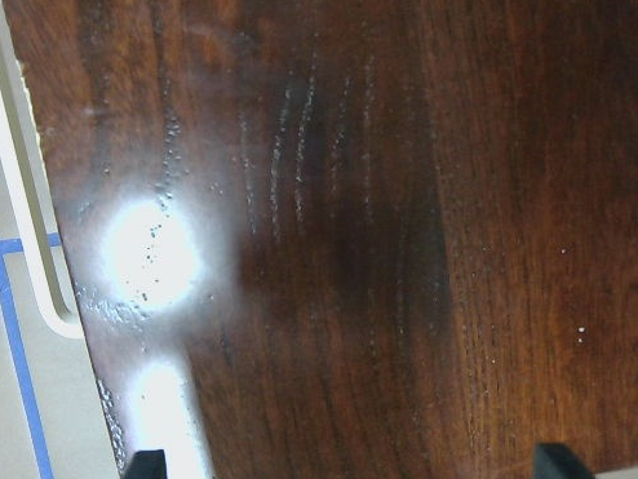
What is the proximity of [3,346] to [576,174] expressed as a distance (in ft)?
1.366

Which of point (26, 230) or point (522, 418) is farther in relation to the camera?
point (26, 230)

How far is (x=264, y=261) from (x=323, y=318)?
33 mm

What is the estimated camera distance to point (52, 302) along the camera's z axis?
0.929ft

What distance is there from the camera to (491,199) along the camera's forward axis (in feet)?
0.773

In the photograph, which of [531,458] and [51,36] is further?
[531,458]

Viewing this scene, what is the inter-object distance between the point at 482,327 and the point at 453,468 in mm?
62

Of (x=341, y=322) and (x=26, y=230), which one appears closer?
(x=341, y=322)

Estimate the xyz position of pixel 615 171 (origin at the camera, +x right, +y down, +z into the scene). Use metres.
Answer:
(0.115, -0.027, 0.236)

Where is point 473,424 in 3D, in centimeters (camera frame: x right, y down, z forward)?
(6.4, 7.7, 25.0)

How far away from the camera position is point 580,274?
24.2 centimetres

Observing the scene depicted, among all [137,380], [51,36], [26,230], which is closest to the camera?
[51,36]

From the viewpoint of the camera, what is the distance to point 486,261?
0.239 metres

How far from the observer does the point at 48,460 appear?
466 millimetres

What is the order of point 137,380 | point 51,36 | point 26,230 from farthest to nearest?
point 26,230, point 137,380, point 51,36

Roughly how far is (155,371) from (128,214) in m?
0.064

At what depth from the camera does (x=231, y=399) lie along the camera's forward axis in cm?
24.4

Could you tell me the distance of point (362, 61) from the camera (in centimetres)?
22.5

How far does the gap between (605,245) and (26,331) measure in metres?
0.400

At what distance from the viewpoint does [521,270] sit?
24.1 centimetres

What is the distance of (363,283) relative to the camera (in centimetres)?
23.9

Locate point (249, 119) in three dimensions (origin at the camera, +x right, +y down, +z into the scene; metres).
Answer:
(-0.026, -0.046, 0.227)

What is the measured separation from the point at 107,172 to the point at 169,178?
2.4 cm
